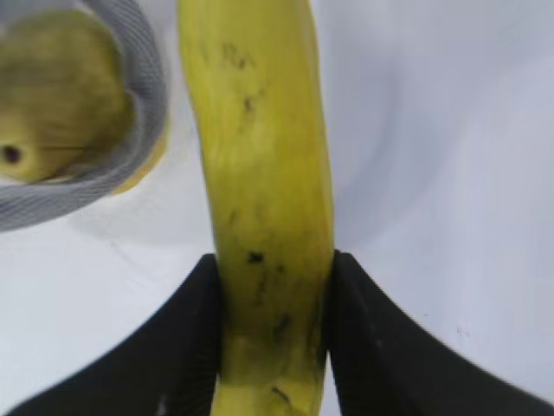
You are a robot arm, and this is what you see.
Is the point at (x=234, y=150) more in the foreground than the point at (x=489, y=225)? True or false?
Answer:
true
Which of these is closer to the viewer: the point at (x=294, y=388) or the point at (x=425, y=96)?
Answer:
point at (x=294, y=388)
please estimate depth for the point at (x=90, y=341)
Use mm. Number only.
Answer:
230
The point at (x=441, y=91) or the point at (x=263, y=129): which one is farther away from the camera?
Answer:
point at (x=441, y=91)
